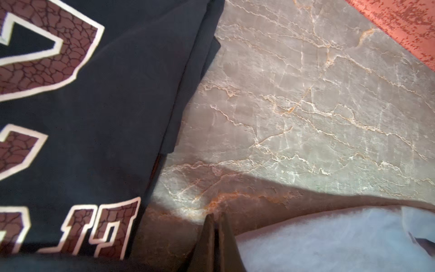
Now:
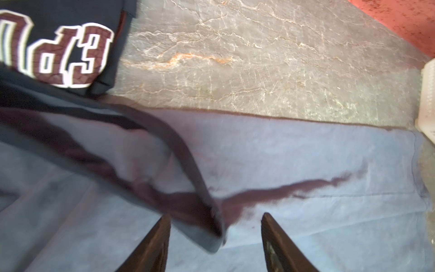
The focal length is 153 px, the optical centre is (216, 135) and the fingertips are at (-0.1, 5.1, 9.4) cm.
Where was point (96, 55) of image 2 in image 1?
[112, 255]
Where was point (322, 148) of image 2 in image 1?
out of view
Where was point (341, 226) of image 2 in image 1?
out of view
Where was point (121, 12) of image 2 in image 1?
[157, 158]
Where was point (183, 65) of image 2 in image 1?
[224, 210]
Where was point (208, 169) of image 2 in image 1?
out of view
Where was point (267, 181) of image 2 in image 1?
out of view
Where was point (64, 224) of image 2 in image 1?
out of view
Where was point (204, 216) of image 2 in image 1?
out of view
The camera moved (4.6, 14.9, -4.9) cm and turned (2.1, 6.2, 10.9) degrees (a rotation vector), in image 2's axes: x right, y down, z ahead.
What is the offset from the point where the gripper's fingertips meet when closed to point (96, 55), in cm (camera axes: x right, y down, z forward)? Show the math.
Match in image 1: (112, 255)
Lens distortion: small
With the camera's turn undone = (112, 255) rotated by (-2.1, -6.2, -10.9) degrees = (111, 296)
Parallax in y = 296 - 55 = 241 px
Pixels from centre = 296 - 135 = 161 px
Depth = (focal length * move down - pixels from centre * move ahead) / parallax = (153 * 14.9 - 161 * (-4.9)) / 241 = (2279.7 - (-788.9)) / 241 = 3068.6 / 241 = 12.7 cm
Right of the camera: about -10.0 cm
Down from the camera: about -6.2 cm
Offset = (right, down, depth) - fingertips = (-10.0, -6.2, 12.7) - (-0.1, 5.1, 9.4) = (-9.9, -11.3, 3.3) cm
Between the fingers? no
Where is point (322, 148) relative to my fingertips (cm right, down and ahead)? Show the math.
Match in image 1: out of view, so can't triangulate
Depth by eye: about 23.7 cm
Right of the camera = (x - centre x) * depth / focal length = (322 - 216) * 23.7 / 153 = 16.4 cm
Down from the camera = (y - centre y) * depth / focal length = (148 - 135) * 23.7 / 153 = 2.0 cm
Offset = (right, down, depth) - fingertips = (16.4, 2.0, 23.7) - (-0.1, 5.1, 9.4) = (16.5, -3.1, 14.3) cm
Between the fingers? no
